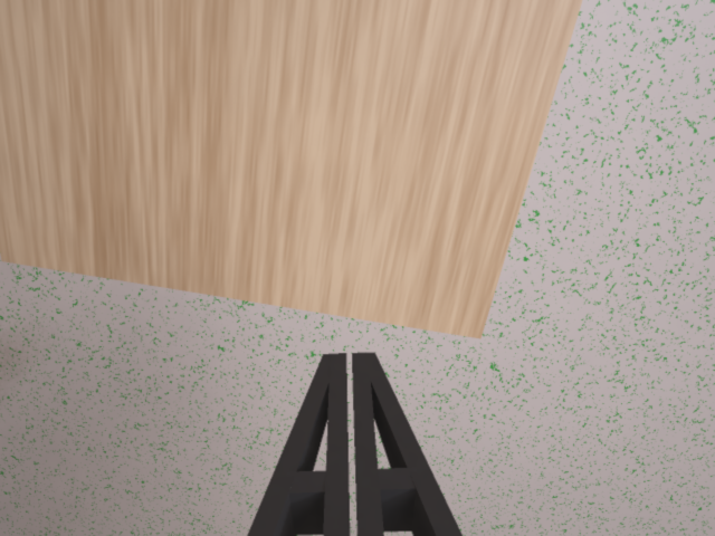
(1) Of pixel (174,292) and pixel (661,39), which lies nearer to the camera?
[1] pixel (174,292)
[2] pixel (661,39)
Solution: [2] pixel (661,39)
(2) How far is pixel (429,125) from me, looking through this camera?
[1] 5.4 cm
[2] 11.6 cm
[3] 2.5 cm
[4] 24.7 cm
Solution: [4] 24.7 cm
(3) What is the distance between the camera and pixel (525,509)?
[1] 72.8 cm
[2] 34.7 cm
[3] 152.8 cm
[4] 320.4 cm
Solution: [2] 34.7 cm
